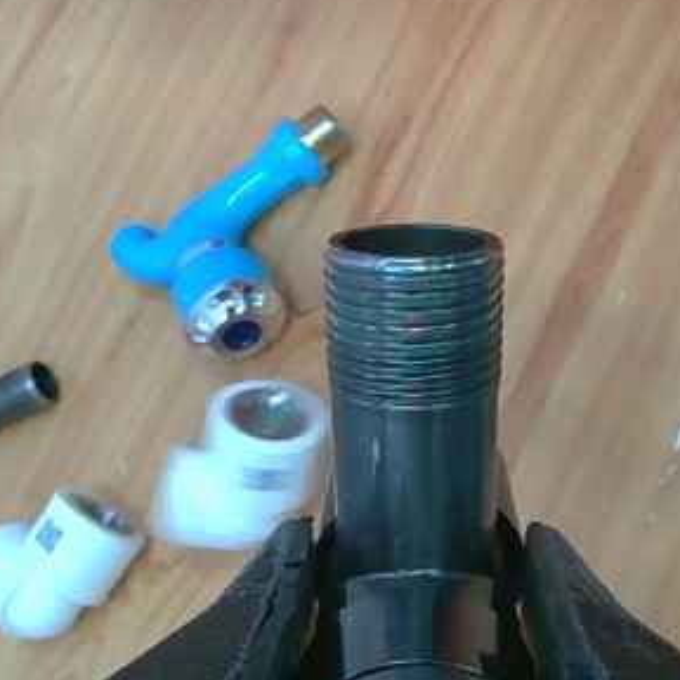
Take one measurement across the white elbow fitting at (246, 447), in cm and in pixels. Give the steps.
True size ≈ 6.3 cm
Endpoints: (217, 548), (267, 380)
Size in the image = sqrt((267 - 217)^2 + (548 - 380)^2) = 175 px
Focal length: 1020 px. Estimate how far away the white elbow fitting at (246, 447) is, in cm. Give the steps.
Depth = focal length * true size / size in the image = 1020 * 6.3 / 175 = 36.7 cm
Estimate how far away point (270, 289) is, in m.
0.377
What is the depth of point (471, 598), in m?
0.112
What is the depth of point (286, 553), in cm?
12.5
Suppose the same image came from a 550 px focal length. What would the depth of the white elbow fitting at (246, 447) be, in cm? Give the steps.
Depth = focal length * true size / size in the image = 550 * 6.3 / 175 = 19.8 cm
